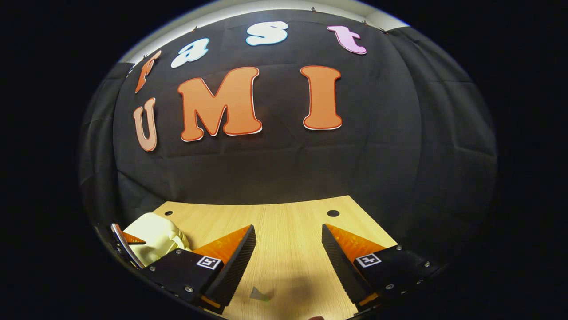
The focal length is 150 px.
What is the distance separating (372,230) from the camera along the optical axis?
39.0 cm

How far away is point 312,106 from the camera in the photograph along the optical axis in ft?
1.640

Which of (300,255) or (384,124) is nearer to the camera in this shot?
(300,255)

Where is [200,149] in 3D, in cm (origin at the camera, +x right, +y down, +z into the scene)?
(-35.7, -7.3, 53.3)

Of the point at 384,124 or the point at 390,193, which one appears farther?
the point at 390,193

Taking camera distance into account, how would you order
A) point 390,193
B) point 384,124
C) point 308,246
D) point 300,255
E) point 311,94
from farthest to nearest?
point 390,193, point 384,124, point 311,94, point 308,246, point 300,255

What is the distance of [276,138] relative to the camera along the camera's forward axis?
0.542m

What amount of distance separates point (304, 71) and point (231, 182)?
60.9cm

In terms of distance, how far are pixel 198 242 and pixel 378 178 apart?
90.8cm

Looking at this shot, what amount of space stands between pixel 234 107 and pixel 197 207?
60.8 centimetres

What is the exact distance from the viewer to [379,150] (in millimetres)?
587

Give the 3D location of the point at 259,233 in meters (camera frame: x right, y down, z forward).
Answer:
(-0.090, 0.287, 0.464)

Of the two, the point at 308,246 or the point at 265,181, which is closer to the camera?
the point at 308,246

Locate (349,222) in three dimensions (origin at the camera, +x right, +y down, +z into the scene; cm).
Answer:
(25.2, 25.5, 46.8)

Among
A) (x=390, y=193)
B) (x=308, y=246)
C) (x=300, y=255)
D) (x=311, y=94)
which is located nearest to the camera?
(x=300, y=255)

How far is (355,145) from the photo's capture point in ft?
1.881

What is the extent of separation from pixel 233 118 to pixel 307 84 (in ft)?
1.040

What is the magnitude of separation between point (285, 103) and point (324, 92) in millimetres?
164

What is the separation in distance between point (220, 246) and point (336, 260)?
10.0 cm

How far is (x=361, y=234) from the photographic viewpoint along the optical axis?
38.6 cm

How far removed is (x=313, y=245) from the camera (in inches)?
15.21

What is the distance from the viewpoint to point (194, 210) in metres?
0.617

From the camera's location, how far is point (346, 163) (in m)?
0.608
